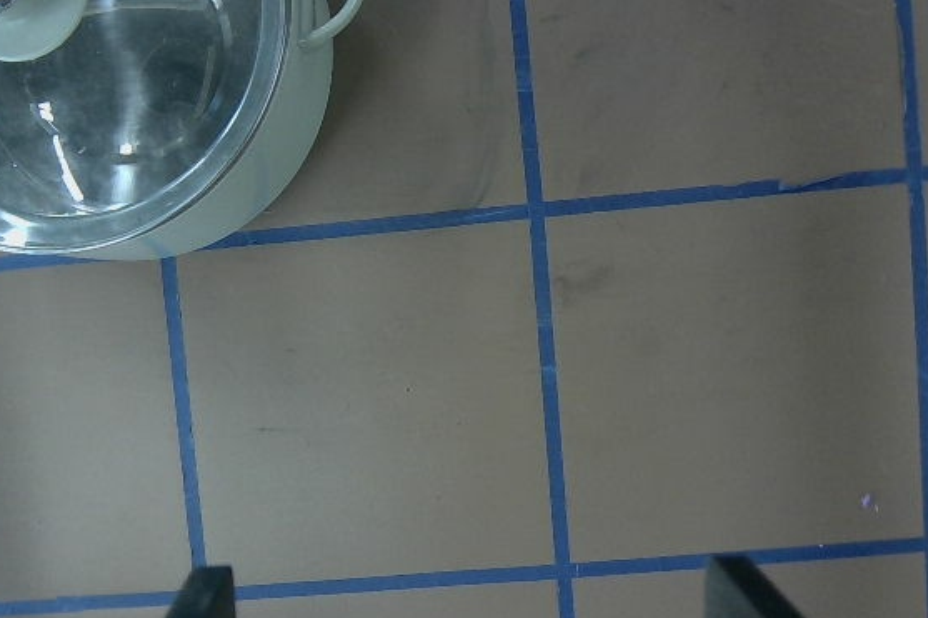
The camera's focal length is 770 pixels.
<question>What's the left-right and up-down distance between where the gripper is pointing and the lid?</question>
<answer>212 millimeters to the left, 138 millimeters up.</answer>
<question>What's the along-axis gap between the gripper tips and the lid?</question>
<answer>~300 millimeters.</answer>
